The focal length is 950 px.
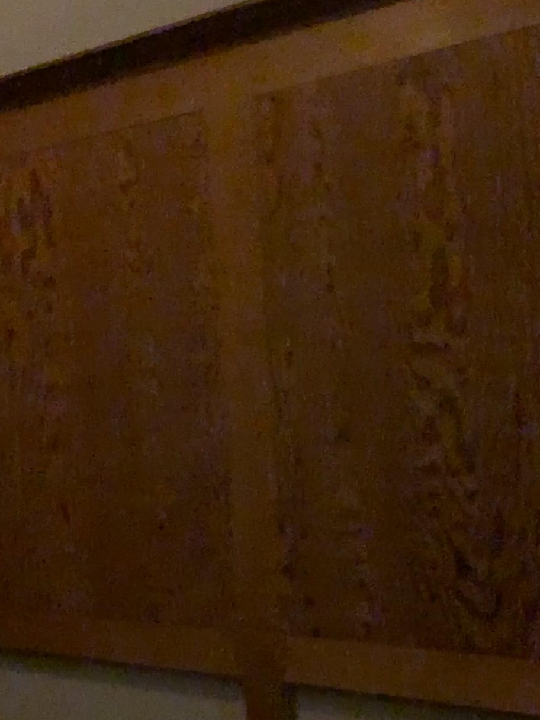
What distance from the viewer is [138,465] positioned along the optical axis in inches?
84.7

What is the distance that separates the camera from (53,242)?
7.49 feet

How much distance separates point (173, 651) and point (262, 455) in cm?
52

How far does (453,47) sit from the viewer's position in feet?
5.76

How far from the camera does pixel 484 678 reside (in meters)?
1.72

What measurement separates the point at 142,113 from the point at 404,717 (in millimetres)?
1394

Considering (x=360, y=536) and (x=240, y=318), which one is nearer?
(x=360, y=536)

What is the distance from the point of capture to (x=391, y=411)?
1820 millimetres

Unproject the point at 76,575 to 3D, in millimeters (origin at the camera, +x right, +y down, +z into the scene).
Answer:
(-466, 518, 2266)

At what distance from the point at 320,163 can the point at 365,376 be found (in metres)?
0.43

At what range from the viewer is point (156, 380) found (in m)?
2.12

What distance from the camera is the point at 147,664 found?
2169 mm

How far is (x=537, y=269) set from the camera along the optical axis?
1.67m

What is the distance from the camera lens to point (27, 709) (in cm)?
240

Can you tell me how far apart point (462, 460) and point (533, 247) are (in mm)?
401

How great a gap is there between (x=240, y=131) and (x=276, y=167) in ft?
0.39

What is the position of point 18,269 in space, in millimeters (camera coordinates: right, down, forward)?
(-610, -218, 2348)

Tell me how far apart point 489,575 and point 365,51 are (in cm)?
101

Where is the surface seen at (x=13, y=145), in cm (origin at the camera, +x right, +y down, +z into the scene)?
(-62, -52, 236)
